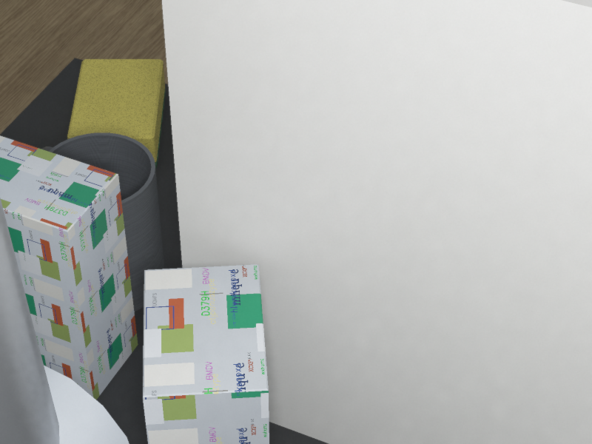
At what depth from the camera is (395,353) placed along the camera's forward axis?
32.70 inches

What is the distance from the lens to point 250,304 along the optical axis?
0.802 meters

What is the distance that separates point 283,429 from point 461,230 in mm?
255

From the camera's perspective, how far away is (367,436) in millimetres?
897

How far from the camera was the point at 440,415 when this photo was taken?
0.850 meters

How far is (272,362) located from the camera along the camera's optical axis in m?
0.890

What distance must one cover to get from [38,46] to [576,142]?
1956 millimetres

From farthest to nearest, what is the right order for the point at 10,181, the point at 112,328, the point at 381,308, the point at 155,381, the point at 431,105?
the point at 112,328
the point at 10,181
the point at 381,308
the point at 155,381
the point at 431,105

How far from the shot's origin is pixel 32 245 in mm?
858

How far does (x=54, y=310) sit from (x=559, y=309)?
13.47 inches

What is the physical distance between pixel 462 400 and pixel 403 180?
0.170 meters

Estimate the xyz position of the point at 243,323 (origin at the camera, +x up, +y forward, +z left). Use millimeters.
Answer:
(-60, 791, 31)

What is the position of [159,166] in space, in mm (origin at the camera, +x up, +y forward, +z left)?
(48, 1137, 116)

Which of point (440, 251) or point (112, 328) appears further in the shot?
point (112, 328)

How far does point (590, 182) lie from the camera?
2.235 feet

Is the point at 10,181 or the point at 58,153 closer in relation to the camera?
the point at 10,181

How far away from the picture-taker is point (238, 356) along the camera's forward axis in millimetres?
772

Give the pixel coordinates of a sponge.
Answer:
(120, 100)
